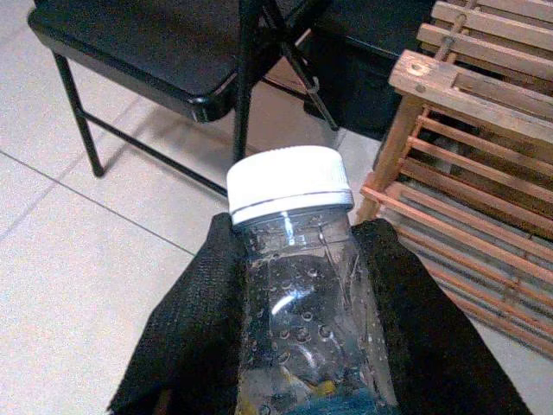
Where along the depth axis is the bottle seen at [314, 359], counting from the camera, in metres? 0.076 m
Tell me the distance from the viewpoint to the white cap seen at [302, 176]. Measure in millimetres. 80 mm
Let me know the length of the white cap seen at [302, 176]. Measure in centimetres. 2.9 cm
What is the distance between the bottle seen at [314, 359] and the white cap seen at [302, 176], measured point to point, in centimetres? 4.1 cm
